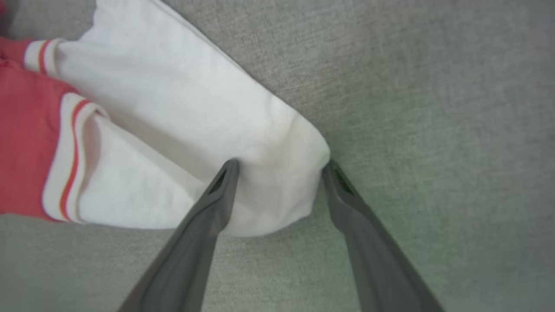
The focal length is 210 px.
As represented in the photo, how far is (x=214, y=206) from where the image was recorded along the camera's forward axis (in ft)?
0.263

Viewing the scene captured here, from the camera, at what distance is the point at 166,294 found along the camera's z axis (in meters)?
0.055

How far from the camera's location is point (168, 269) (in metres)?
0.059

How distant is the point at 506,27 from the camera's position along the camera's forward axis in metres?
0.076

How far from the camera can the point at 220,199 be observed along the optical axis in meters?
0.083
